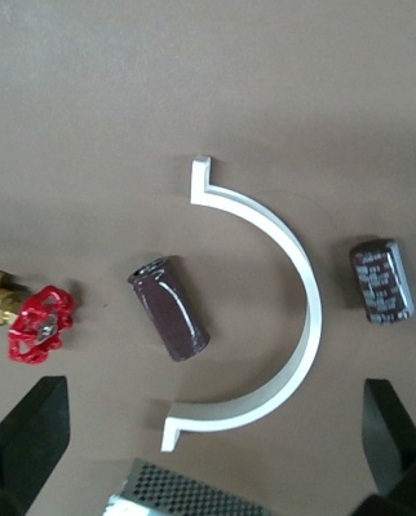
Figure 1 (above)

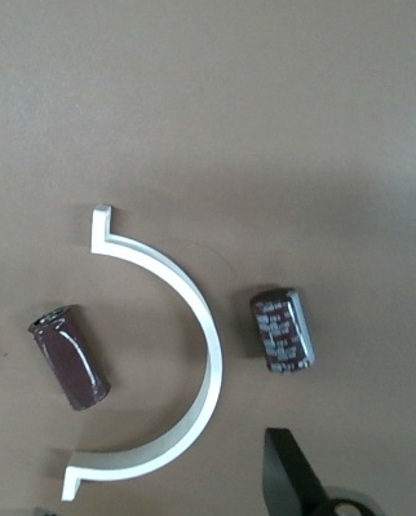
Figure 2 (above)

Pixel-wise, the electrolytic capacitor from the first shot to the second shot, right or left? left
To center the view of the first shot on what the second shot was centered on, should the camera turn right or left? right
